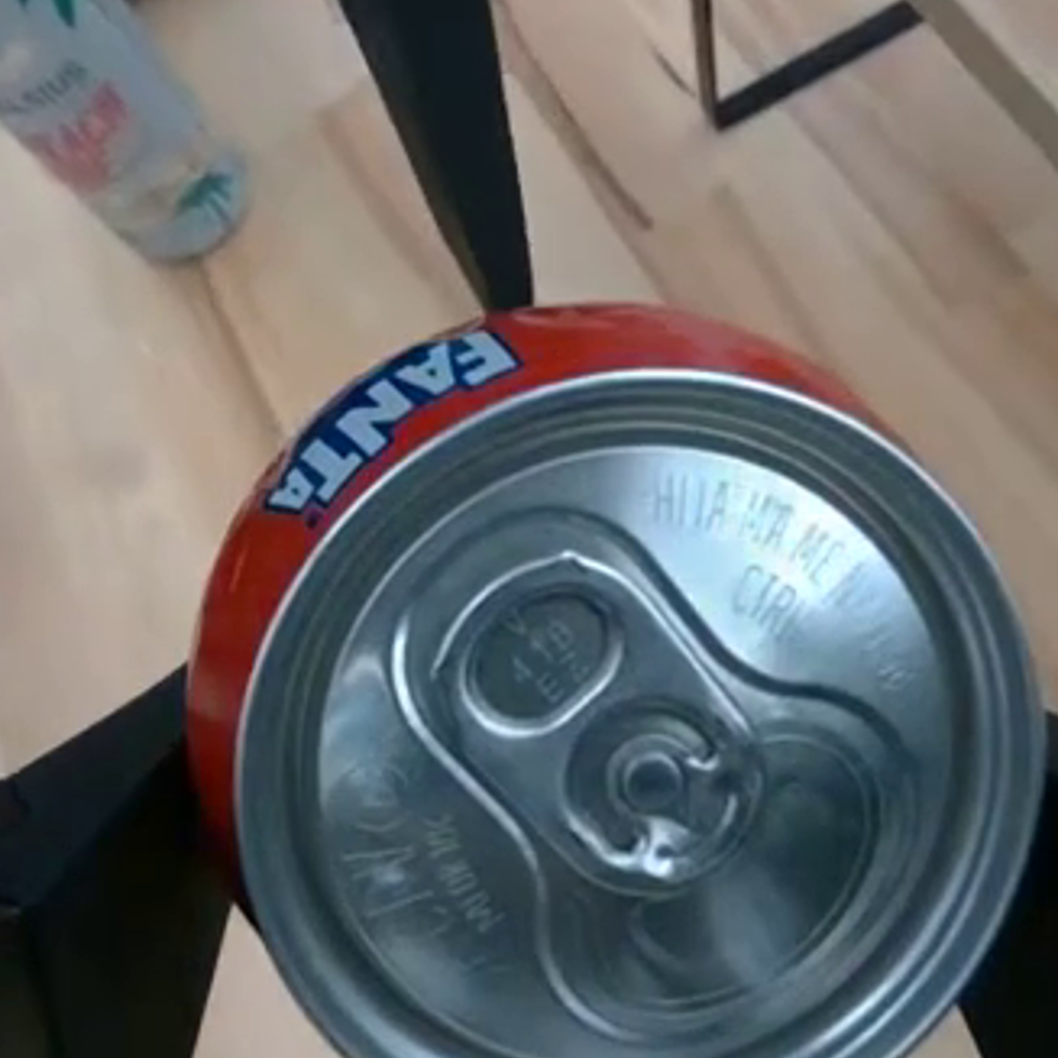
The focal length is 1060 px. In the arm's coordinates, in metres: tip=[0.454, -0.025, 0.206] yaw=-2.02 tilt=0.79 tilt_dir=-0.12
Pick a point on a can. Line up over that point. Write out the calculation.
Can: pixel (619, 726)
Going straight down, the gripper lands at: (576, 686)
Error right in the picture ≈ 0.011 m
Error up in the picture ≈ -0.010 m
Picture right, in the arm's axes = (cos(yaw), sin(yaw)) = (cos(-2.02), sin(-2.02)) = (-0.434, -0.901)
Picture up, in the arm's axes = (-sin(yaw), cos(yaw)) = (0.901, -0.434)
Move = error right × picture right + error up × picture up = 0.011 × (-0.434, -0.901) + (-0.010) × (0.901, -0.434) = (-0.014, -0.006) m
Target = tip + move = (0.454, -0.025) + (-0.014, -0.006) = (0.440, -0.031) m
Distance to move = √((-0.014)² + (-0.006)²) = 0.015 m
Already lined up (within 0.02 m)? 0.015 < 0.02, so yes
